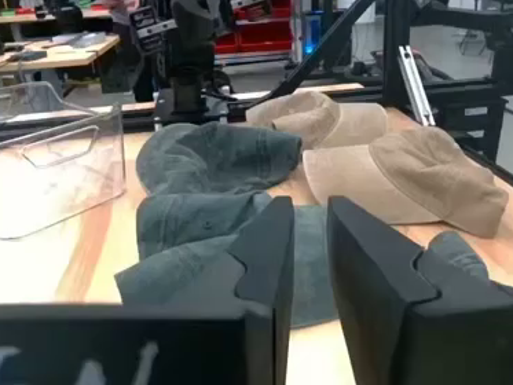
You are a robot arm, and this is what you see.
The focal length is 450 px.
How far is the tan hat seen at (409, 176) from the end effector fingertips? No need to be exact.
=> My estimate: 36 centimetres.
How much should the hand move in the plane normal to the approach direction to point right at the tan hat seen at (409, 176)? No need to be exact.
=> Go 13 centimetres right and 13 centimetres down.
